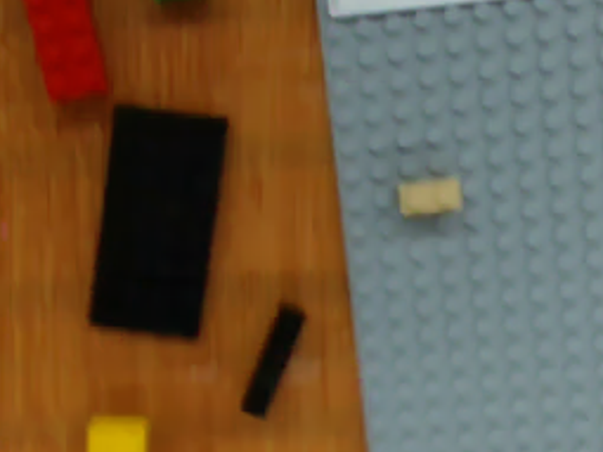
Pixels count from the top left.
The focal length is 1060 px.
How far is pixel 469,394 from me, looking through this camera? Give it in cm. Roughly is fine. Looking through the camera, pixel 469,394 is about 31 centimetres away.
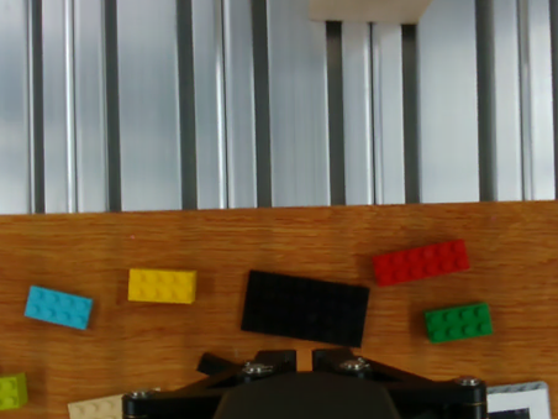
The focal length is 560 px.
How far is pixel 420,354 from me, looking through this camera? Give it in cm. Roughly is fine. Looking through the camera, pixel 420,354 is about 29 centimetres away.
